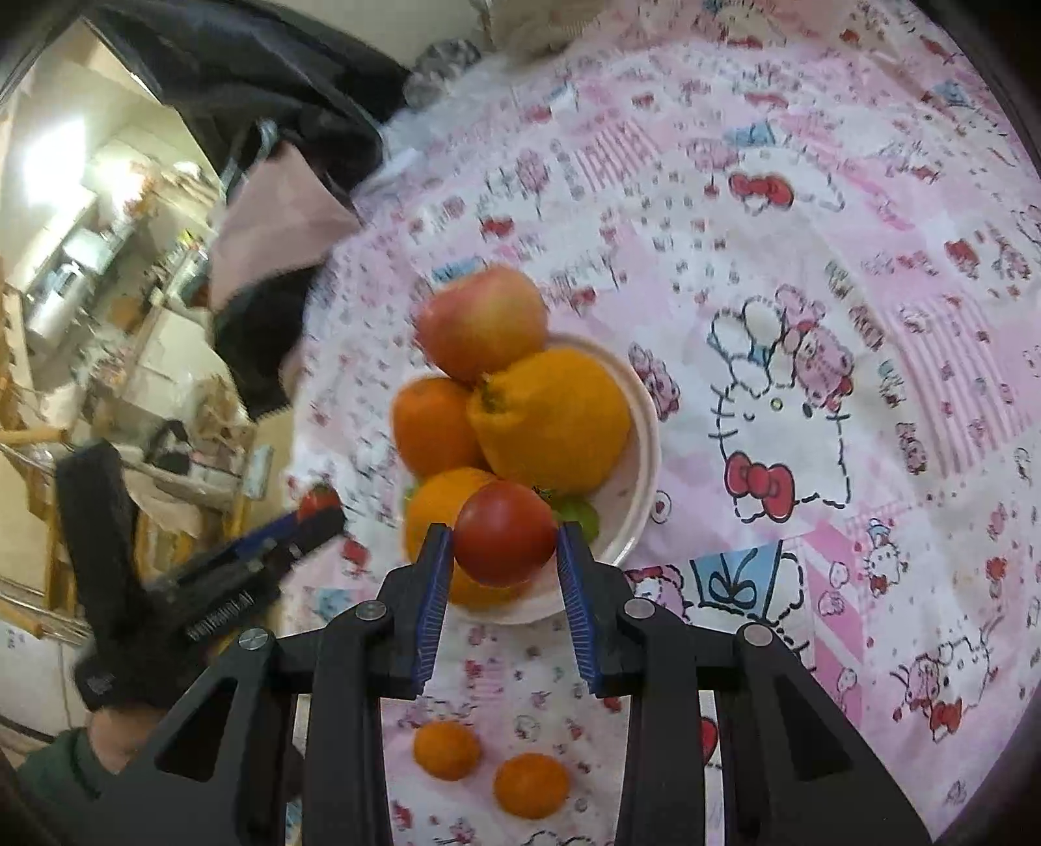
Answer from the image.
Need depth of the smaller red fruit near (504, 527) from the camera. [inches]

4.7 inches.

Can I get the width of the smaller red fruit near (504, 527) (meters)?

0.034 meters.

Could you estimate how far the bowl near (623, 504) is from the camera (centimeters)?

21.6 centimeters.

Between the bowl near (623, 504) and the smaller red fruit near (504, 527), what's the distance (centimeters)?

11.9 centimeters.

